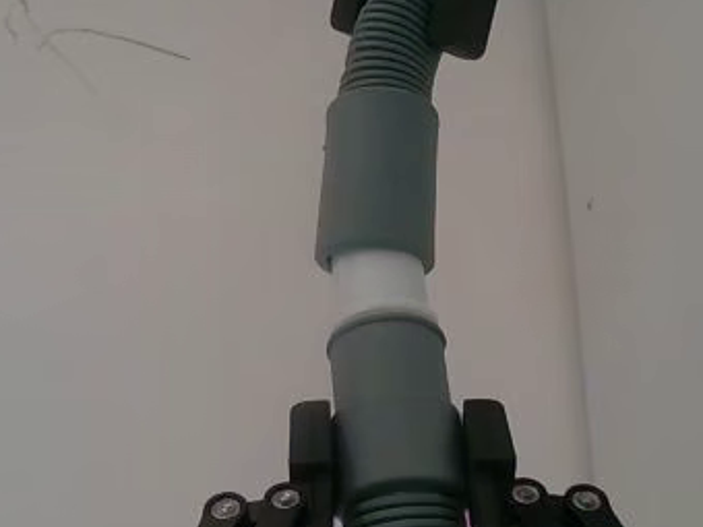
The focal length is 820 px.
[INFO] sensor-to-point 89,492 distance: 45.5 cm
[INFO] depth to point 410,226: 17.7 cm
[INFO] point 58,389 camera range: 47.0 cm
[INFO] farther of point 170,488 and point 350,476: point 170,488
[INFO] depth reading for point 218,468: 47.4 cm
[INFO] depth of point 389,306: 16.5 cm
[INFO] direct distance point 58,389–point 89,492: 6.3 cm
